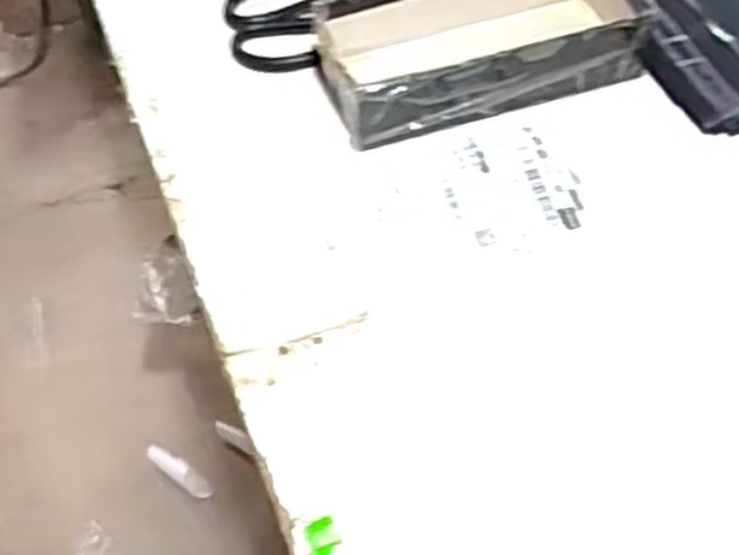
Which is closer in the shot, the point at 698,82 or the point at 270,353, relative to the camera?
the point at 270,353

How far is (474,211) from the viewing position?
584 mm

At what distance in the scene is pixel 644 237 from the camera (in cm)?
58.2

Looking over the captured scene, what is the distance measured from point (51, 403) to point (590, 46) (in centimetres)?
117.7

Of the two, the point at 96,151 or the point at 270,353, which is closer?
the point at 270,353

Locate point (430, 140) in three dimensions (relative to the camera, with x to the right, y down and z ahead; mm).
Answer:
(42, -94, 629)

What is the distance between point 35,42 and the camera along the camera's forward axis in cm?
198.3

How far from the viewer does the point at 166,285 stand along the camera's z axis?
1.240 m

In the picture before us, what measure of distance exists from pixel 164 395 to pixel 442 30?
3.065 ft

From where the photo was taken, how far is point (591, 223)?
58.3 centimetres

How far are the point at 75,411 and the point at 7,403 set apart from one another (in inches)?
5.10

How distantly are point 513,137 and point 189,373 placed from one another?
3.079 feet

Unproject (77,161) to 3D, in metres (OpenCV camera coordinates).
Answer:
(-0.559, -0.221, 1.745)

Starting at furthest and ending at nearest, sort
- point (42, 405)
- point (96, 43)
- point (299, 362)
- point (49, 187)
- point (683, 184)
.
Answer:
point (96, 43), point (49, 187), point (42, 405), point (683, 184), point (299, 362)

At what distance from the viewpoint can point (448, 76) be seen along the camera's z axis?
1.968ft

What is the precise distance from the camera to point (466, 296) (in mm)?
555

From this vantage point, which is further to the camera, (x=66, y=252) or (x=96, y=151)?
(x=96, y=151)

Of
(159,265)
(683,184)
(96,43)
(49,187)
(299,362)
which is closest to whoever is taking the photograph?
(299,362)

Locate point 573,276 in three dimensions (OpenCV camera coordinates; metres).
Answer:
(0.124, -0.001, 0.563)

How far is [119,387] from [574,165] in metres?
1.057

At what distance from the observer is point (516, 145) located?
624mm

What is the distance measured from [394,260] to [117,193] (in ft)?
3.995

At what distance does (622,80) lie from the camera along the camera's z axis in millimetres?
647
